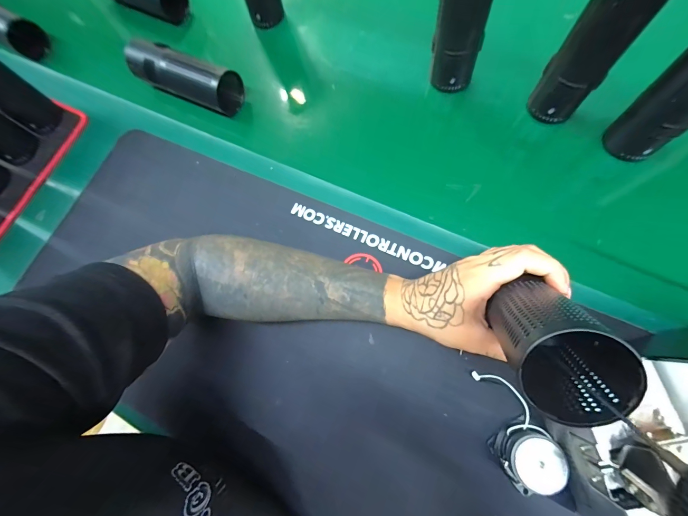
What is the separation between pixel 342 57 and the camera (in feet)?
1.490

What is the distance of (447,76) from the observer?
38.4 centimetres

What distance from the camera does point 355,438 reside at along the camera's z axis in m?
0.306

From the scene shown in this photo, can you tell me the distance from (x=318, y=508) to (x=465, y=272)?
10.34 inches

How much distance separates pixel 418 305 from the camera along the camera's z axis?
264mm

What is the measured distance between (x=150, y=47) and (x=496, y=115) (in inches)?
20.45

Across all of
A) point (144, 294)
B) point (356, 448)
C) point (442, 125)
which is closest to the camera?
point (144, 294)

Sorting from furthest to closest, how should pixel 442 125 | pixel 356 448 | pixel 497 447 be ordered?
pixel 442 125 > pixel 356 448 > pixel 497 447

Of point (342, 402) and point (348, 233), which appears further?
point (348, 233)

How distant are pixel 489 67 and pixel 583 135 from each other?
16.0 cm

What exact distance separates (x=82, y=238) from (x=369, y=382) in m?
0.416

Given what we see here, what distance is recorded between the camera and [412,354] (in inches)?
12.06

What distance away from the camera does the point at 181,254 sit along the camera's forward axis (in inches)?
10.87

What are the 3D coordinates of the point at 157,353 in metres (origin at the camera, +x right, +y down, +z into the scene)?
(-0.151, 0.077, 0.240)

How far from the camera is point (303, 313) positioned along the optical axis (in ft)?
0.958

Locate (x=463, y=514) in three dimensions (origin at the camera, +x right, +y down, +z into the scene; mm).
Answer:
(111, 237, 275)

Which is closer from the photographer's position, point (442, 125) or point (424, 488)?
point (424, 488)

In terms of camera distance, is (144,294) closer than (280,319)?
Yes

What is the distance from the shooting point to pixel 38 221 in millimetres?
474

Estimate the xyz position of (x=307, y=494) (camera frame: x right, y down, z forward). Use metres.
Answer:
(-0.035, 0.228, 0.286)

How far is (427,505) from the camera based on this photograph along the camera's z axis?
11.25 inches

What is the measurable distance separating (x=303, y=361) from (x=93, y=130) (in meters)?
0.550

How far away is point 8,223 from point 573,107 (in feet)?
2.784
